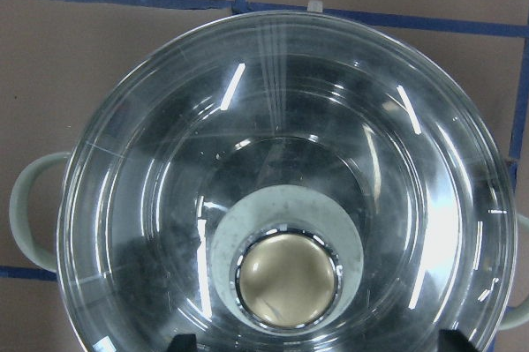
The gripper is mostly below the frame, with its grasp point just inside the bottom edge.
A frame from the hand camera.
the lid at column 287, row 195 distance (gripper tips) ... 63 mm
